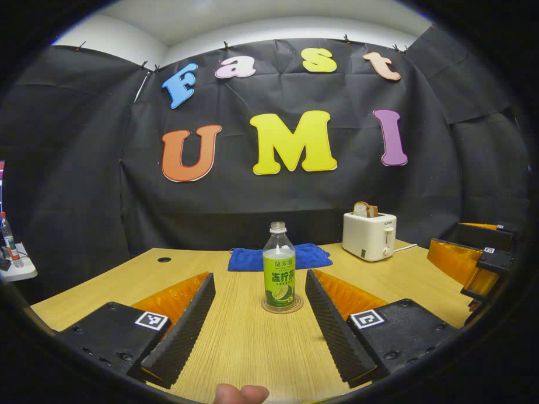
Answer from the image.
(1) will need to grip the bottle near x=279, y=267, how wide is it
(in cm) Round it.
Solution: around 5cm
